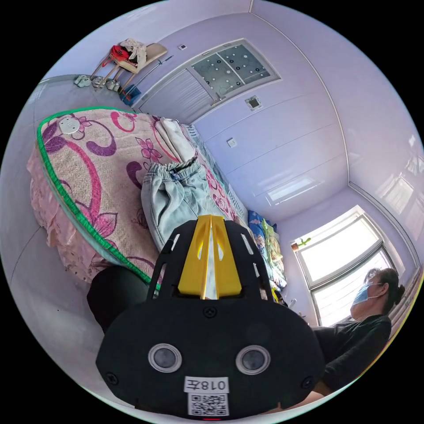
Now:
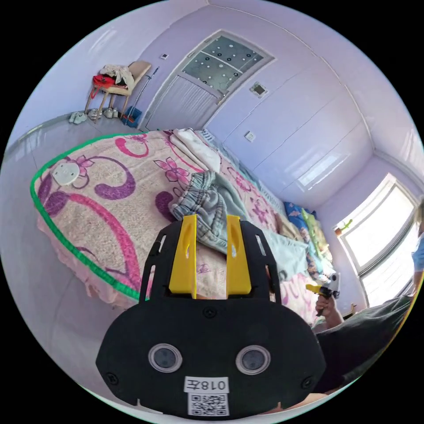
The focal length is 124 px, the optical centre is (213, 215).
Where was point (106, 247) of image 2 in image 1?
[81, 185]
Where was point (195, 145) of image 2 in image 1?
[175, 136]
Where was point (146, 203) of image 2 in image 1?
[119, 165]
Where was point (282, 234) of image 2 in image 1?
hidden
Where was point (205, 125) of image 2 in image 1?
[193, 121]
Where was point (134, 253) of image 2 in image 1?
[99, 195]
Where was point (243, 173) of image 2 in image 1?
[214, 173]
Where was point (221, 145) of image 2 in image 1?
[203, 143]
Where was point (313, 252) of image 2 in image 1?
[266, 258]
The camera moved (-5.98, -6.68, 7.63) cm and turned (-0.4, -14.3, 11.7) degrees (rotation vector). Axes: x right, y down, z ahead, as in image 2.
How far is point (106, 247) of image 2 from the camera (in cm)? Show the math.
Match in image 1: (81, 185)
Lens distortion: too large to triangulate
Depth by eye ≈ 16.0 cm
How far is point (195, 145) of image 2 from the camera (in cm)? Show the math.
Match in image 1: (175, 136)
Lens distortion: too large to triangulate
Depth by eye ≈ 55.5 cm
